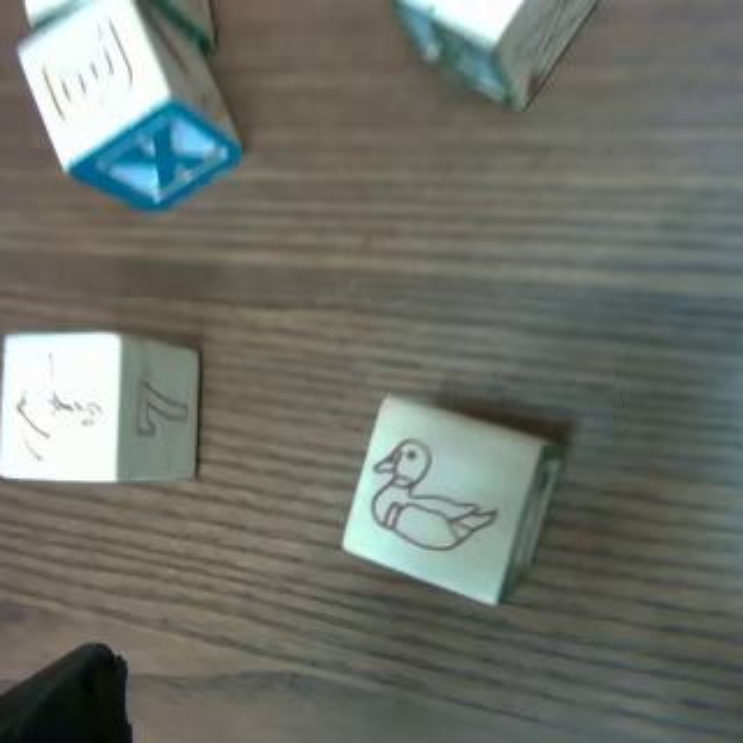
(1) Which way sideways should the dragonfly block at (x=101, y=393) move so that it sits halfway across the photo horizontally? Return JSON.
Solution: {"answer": "right"}
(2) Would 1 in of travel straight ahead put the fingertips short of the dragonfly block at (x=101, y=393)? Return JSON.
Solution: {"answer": true}
